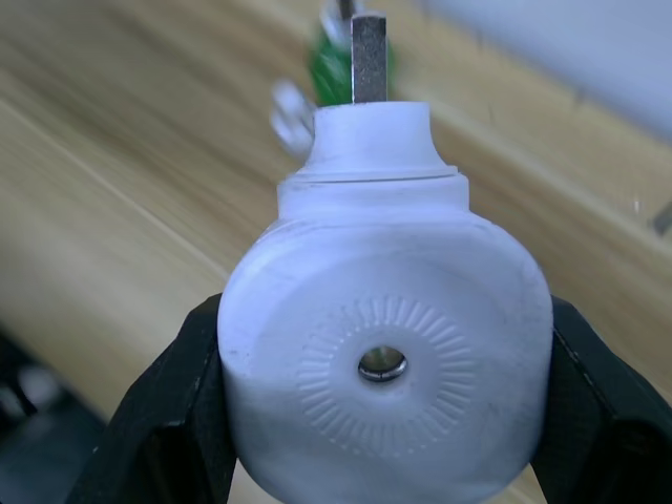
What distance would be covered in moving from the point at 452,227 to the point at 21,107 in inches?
10.67

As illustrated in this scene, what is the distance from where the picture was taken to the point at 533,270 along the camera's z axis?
0.07 metres

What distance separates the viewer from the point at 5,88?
0.23 metres

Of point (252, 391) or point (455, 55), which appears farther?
point (455, 55)

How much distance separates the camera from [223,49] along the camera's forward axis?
9.05 inches

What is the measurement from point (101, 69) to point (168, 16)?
4.9 centimetres

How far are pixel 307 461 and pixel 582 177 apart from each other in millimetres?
207

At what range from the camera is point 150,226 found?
0.22m

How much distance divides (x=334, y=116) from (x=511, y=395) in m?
0.06

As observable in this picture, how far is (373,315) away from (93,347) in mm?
200

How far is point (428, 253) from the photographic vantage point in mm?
65

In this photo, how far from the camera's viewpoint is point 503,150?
21.4cm

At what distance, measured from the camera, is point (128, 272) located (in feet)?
0.71

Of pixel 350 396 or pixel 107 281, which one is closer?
pixel 350 396

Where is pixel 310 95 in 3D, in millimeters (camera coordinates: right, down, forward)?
(-14, -86, 224)

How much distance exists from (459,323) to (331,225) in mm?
26

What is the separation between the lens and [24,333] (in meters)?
0.22

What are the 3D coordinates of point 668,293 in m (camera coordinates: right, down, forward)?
(0.165, 0.020, 0.200)

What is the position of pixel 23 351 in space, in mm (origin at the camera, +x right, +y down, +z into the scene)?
(-165, 52, 215)

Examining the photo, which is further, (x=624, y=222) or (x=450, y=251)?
(x=624, y=222)

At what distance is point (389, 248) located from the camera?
65mm
